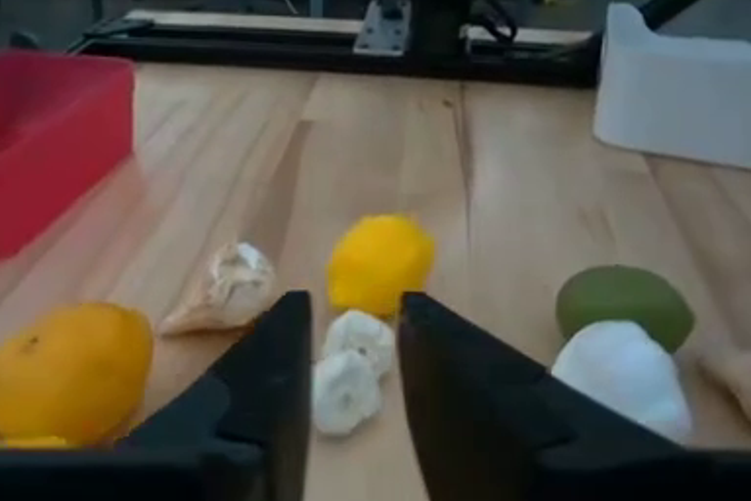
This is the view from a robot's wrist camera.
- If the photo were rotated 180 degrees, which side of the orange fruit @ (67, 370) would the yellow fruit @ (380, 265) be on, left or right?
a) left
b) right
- a
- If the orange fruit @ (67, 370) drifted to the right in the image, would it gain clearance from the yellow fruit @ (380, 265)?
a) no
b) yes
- a
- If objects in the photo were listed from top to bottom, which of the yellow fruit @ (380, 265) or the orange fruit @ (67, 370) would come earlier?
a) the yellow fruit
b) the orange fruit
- a
